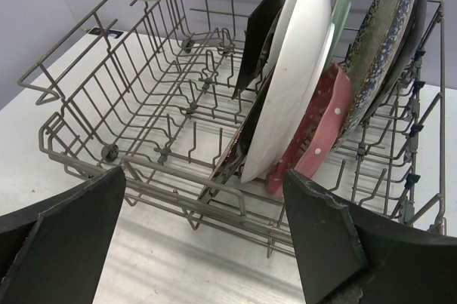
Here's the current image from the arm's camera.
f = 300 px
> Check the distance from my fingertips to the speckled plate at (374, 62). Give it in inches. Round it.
roughly 8in
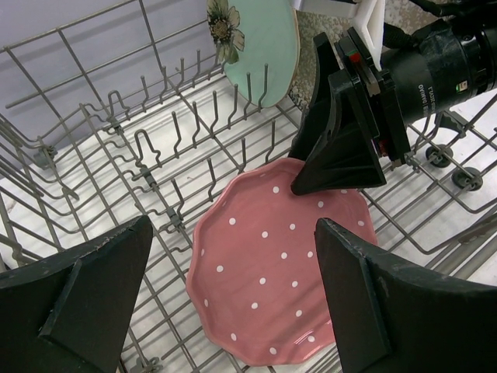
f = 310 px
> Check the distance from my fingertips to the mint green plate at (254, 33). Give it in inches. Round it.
roughly 13in
